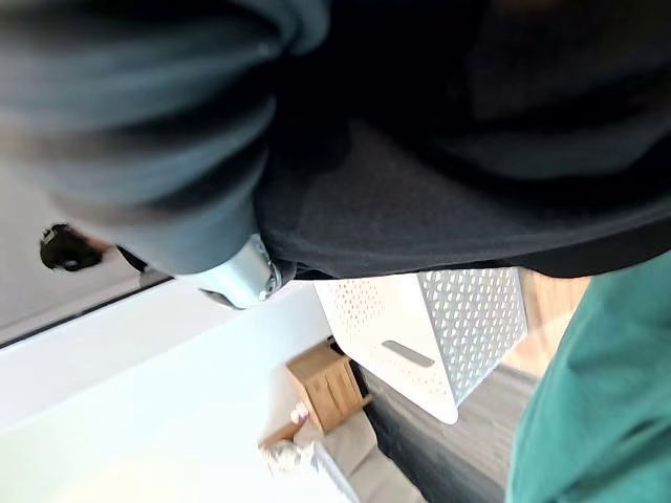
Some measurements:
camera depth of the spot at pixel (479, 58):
6.9 centimetres.
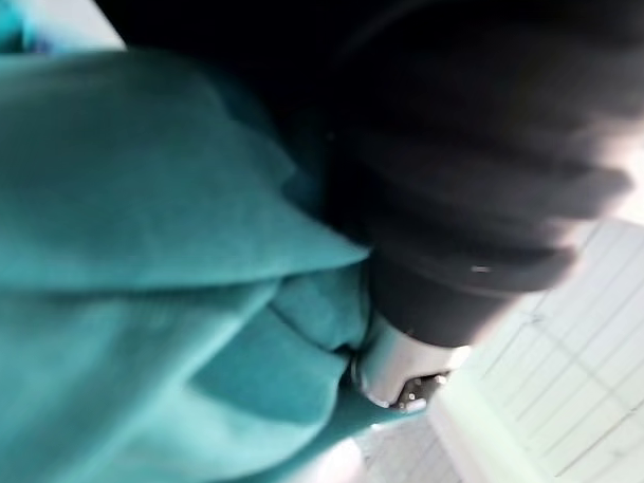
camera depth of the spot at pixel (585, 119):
6.7 centimetres.
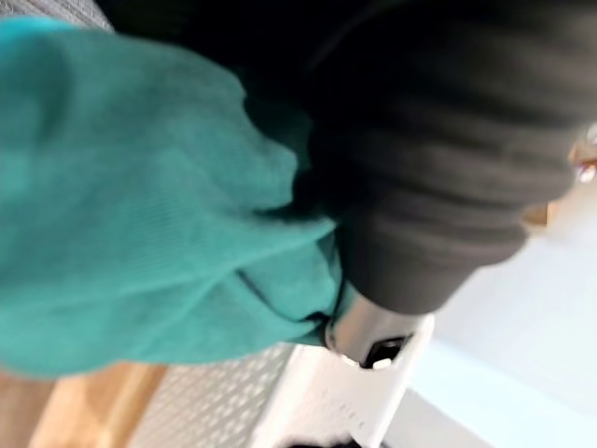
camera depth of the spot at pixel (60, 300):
6.9 centimetres.
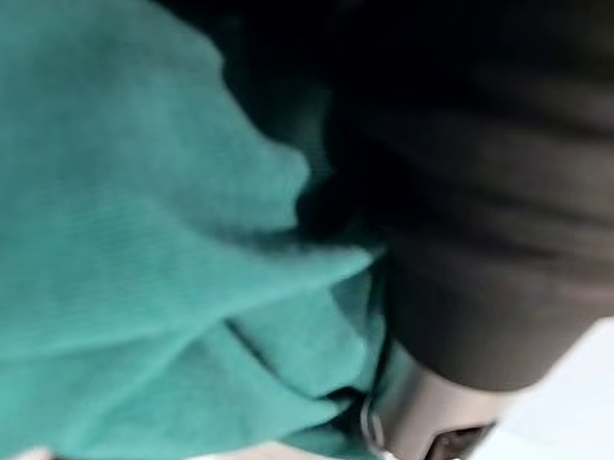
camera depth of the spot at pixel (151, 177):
7.4 centimetres.
